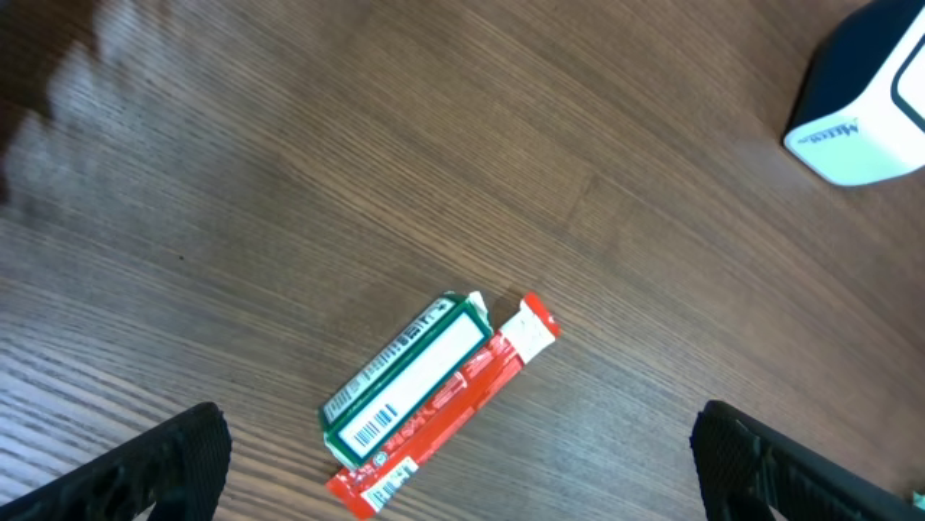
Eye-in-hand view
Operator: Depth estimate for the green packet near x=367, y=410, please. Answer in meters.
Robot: 0.219
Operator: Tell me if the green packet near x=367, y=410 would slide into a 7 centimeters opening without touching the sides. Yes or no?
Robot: yes
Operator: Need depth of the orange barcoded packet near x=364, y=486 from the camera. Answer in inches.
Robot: 9.7
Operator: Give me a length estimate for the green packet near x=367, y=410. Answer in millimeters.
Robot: 101
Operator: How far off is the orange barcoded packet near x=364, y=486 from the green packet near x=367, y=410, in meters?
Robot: 0.057
